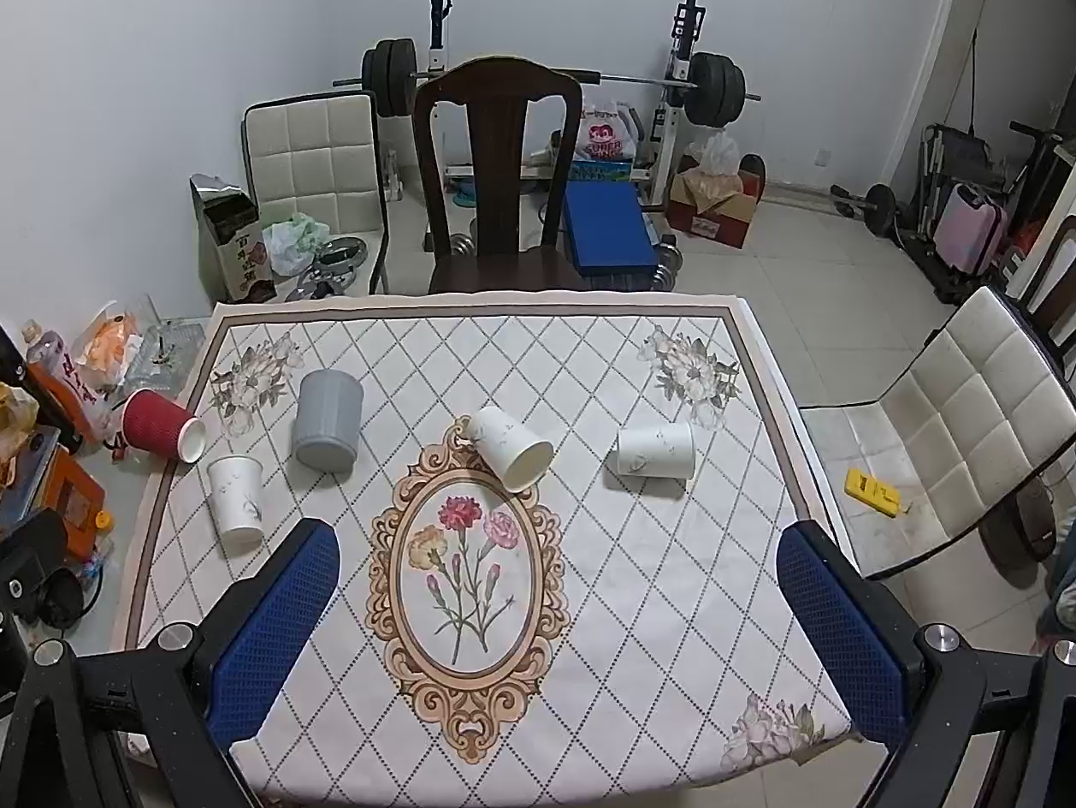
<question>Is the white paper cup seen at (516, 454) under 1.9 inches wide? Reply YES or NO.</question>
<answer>NO</answer>
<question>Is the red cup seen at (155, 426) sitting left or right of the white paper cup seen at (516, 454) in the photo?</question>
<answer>left</answer>
